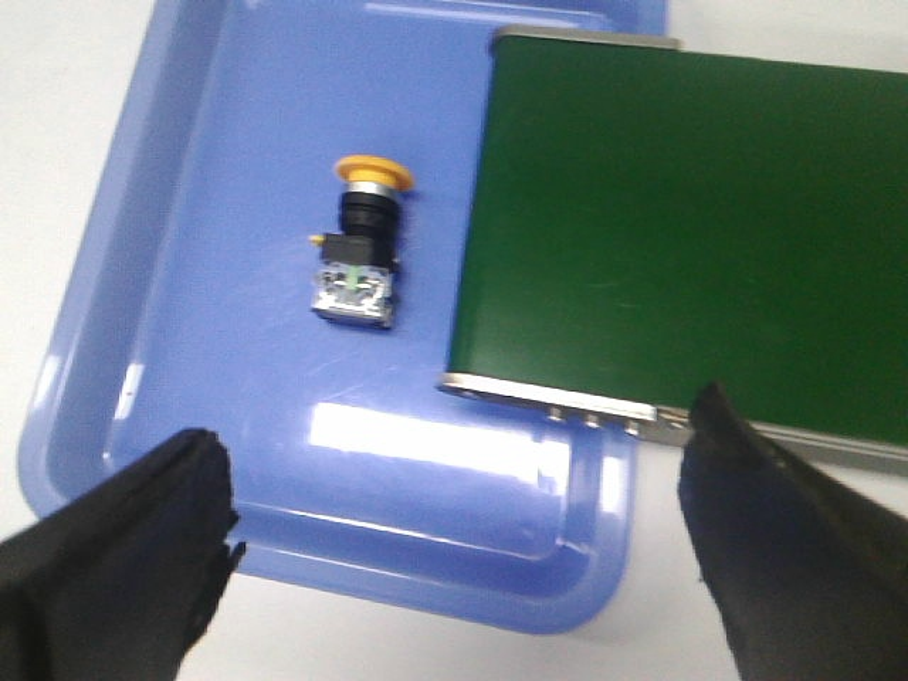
What is the forward (approach-axis) distance from the jaw tips to the blue tray located at column 170, row 284 in metres? Tell me briefly.
Answer: Approximately 0.235 meters.
The button located at column 362, row 241, left or right of the fingertips, and how much in metres? Answer in a sentence.
Answer: My estimate is 0.039 meters left.
How far does the blue tray located at column 170, row 284 sit to either side of the jaws in metres? Tell me briefly.
Answer: 0.137 meters left, approximately.
